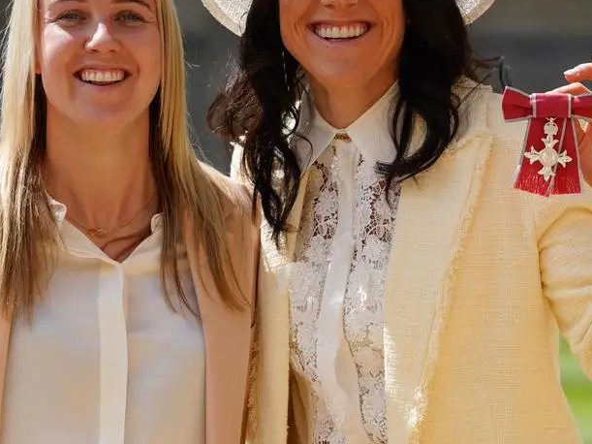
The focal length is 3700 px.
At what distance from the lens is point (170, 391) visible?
17.5ft

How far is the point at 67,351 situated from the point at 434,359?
0.52 metres

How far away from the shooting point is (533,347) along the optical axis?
5381 mm

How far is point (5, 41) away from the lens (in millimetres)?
6301

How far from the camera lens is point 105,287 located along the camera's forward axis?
539cm

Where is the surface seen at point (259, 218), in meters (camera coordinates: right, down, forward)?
(-0.06, -0.01, 5.95)

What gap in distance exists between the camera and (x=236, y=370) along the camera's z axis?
546 centimetres

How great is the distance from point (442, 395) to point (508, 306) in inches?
6.4

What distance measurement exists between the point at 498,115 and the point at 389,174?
20cm

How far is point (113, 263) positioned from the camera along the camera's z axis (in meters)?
5.41

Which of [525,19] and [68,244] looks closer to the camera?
[68,244]

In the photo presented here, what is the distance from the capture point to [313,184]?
5.90 metres

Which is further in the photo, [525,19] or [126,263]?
[525,19]

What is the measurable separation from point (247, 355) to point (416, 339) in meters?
0.32

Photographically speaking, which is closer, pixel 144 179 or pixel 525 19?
pixel 144 179

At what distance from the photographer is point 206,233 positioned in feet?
18.3

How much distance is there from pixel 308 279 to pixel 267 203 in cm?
23

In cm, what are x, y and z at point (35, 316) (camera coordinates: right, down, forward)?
(-37, 14, 531)

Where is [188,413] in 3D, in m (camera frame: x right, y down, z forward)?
(-0.16, 0.28, 5.37)

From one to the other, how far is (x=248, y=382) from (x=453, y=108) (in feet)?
1.73

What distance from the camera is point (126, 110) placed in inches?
215
